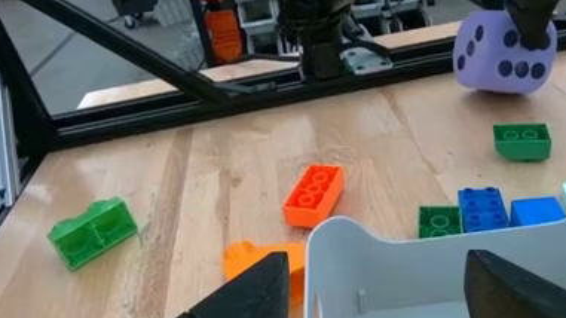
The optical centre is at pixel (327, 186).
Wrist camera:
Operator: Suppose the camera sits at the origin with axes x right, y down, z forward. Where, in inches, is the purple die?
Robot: (6.7, -4.8, 19.1)
